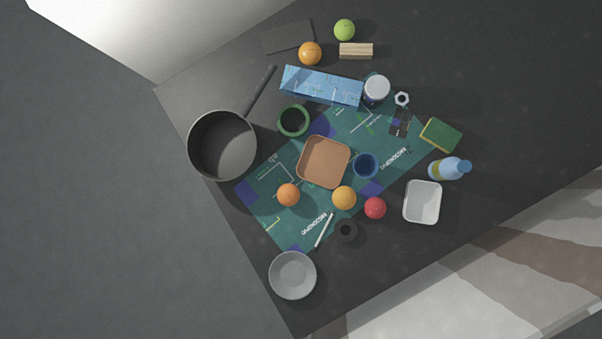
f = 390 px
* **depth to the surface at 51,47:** 195.4 cm.
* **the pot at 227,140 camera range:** 119.7 cm.
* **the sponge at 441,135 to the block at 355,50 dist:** 34.9 cm.
